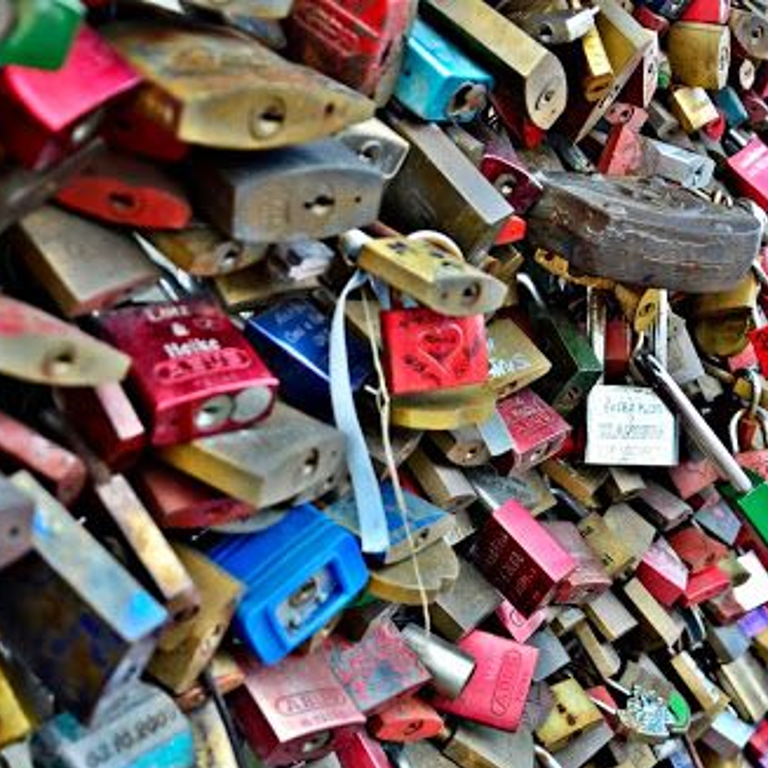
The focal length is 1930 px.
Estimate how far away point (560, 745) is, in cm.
74.4
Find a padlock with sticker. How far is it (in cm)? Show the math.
Position in the image: (630, 405)
Edge pixels: (600, 294), (632, 466)
Size in pixels = sqrt((632 - 600)**2 + (466 - 294)**2) = 175 px
True size ~ 6.8 cm
Distance from the camera = focal length * true size / size in pixels = 1930 * 6.8 / 175 = 75.0 cm
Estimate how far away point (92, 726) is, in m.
0.507
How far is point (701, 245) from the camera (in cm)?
67.4
